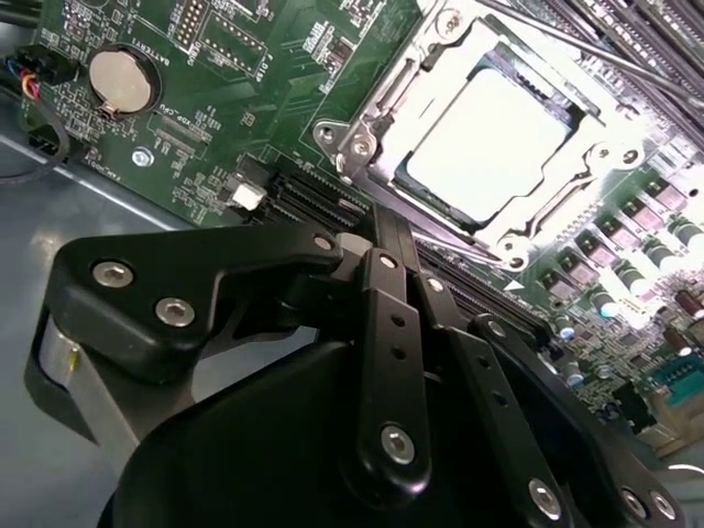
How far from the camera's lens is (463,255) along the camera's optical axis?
18.1 cm

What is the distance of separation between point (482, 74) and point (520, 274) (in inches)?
3.43

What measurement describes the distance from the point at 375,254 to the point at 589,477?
7.1 cm

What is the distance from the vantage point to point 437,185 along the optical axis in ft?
0.514

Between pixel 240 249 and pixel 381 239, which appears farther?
pixel 381 239

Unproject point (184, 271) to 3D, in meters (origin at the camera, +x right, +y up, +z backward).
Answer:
(-0.032, -0.002, -0.083)

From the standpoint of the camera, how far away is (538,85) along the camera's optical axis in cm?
14.0

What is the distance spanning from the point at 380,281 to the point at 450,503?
54 millimetres

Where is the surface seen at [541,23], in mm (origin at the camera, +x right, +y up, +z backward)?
(59, 73, -132)

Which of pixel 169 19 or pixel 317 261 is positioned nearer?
pixel 317 261

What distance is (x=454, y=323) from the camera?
11.3 centimetres

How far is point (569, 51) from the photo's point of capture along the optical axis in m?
0.136

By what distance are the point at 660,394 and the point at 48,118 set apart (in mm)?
289

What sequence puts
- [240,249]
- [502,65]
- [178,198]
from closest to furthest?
1. [240,249]
2. [502,65]
3. [178,198]

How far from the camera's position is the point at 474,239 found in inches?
6.68

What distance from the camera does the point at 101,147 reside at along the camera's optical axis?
0.161m

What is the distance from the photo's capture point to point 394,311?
0.097 metres

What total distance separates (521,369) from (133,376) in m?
0.088

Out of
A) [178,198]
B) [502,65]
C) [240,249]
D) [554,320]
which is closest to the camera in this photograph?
[240,249]

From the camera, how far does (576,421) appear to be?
9.5 centimetres

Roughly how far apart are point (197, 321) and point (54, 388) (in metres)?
0.031

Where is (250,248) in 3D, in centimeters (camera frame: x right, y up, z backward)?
(-2.3, 0.3, -9.9)
